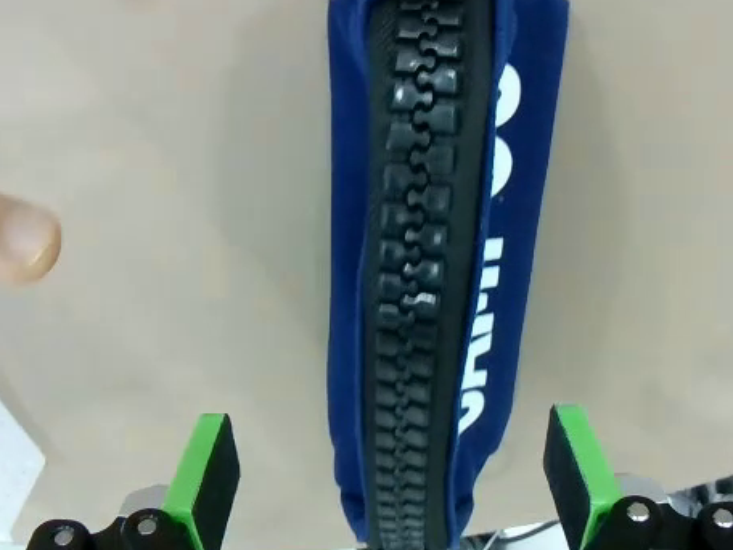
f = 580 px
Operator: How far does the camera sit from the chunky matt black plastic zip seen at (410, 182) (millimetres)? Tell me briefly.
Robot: 117 mm, roughly.
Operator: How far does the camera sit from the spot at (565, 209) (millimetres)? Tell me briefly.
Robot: 210 mm, roughly.
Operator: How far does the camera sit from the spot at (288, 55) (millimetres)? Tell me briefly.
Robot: 199 mm, roughly.
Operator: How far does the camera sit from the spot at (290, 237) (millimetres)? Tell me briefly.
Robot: 239 mm, roughly.
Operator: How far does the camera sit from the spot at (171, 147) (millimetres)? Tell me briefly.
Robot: 227 mm, roughly.
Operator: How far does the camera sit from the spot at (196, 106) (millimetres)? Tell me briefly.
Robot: 216 mm, roughly.
